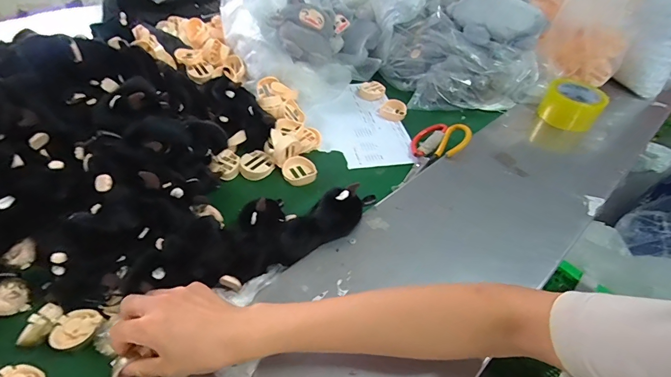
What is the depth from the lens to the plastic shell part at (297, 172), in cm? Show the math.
Edge pixels: (281, 171), (317, 171)
Physical size parallel to the image plane ~ 6.3 cm
Size in the image = 317 - 281 = 36 px
Focal length ~ 360 px
Distance from the camera = focal length * physical size / size in the image = 360 * 6.3 / 36 = 63.0 cm
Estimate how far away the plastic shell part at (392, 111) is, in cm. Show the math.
Edge pixels: (378, 110), (407, 110)
Physical size parallel to the image plane ~ 6.3 cm
Size in the image = 407 - 378 = 29 px
Distance from the camera = focal length * physical size / size in the image = 360 * 6.3 / 29 = 78.2 cm
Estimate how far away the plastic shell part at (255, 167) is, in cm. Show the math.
Edge pixels: (239, 165), (275, 165)
Physical size parallel to the image plane ~ 6.2 cm
Size in the image = 275 - 239 = 36 px
Distance from the camera = focal length * physical size / size in the image = 360 * 6.2 / 36 = 62.0 cm
